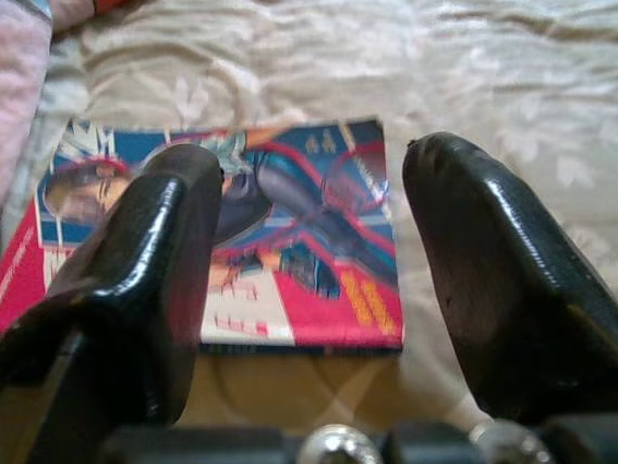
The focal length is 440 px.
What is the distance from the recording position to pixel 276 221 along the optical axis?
23.2cm

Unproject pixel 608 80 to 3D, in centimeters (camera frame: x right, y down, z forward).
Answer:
(23.3, -11.8, 33.3)

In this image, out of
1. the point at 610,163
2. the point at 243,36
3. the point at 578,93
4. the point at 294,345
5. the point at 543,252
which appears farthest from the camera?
the point at 243,36

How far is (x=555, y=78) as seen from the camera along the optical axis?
1.103 feet

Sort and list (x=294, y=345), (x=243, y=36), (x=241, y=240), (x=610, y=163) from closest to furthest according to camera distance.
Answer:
(x=294, y=345) < (x=241, y=240) < (x=610, y=163) < (x=243, y=36)

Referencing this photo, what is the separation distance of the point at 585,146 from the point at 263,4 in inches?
12.06

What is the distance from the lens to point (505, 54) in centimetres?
35.8

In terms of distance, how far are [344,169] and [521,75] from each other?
0.19 m

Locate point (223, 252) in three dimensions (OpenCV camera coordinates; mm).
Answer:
(-43, 10, 220)

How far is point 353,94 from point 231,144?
0.11 meters

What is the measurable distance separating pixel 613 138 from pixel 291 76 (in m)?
0.23

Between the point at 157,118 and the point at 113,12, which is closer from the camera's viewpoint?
the point at 157,118

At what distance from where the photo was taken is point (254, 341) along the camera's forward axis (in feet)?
0.64

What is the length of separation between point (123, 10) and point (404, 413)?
1.362ft

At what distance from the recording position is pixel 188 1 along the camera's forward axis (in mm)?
412

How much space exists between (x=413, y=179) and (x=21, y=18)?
362 millimetres

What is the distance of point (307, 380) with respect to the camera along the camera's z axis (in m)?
0.20

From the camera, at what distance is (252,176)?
25.2cm

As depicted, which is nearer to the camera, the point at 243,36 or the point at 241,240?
the point at 241,240

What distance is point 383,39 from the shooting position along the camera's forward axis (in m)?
0.37

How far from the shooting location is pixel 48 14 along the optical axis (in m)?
0.35

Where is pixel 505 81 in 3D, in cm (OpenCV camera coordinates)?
(15.2, -11.6, 33.3)

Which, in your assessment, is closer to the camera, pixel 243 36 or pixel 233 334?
pixel 233 334
